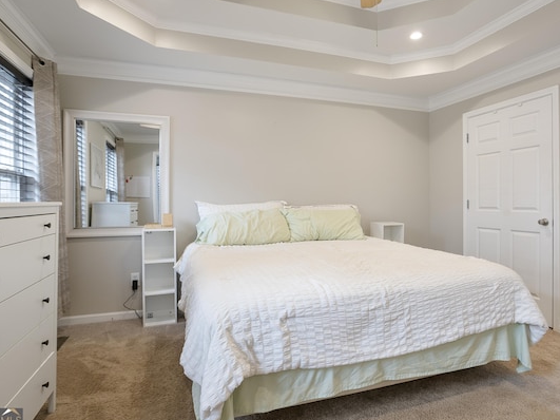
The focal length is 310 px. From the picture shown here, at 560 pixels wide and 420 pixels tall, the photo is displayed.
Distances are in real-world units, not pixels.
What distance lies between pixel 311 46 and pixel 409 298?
233cm

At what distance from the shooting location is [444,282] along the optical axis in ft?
4.88

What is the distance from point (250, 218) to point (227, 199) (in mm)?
503

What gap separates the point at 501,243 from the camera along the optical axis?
2.85m

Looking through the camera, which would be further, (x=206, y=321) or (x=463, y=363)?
(x=463, y=363)

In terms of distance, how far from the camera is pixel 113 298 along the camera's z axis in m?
2.81

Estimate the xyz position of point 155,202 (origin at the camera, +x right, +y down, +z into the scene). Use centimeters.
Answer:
(-114, -8, 288)

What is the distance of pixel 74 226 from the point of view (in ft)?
8.87

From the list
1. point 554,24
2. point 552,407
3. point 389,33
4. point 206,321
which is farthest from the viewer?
point 389,33

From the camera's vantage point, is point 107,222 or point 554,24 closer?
point 554,24

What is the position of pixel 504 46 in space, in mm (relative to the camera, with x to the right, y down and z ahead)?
(1786, -1295, 2329)

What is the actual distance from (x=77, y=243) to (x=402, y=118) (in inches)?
142

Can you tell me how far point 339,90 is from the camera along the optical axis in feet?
10.8

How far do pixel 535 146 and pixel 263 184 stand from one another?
2.45 metres

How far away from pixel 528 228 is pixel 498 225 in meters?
0.28

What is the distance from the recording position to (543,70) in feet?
8.02

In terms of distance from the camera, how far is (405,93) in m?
3.44

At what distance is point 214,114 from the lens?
2981 millimetres

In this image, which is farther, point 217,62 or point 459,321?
point 217,62

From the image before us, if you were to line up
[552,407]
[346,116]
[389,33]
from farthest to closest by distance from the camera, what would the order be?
1. [346,116]
2. [389,33]
3. [552,407]

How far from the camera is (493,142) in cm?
289

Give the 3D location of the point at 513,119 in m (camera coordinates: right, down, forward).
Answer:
(2.14, -0.83, 2.70)

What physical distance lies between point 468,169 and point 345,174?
51.1 inches
